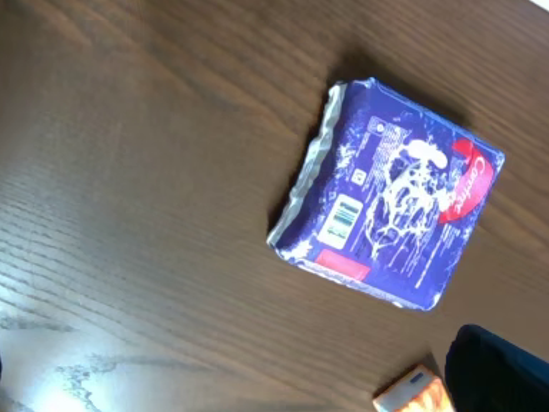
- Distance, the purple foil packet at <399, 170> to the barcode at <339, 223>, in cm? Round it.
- 5 cm.
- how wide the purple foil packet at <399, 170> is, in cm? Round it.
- 12 cm.
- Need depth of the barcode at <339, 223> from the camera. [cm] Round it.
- 30 cm.
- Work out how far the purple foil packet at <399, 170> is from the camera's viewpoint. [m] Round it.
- 0.30 m.
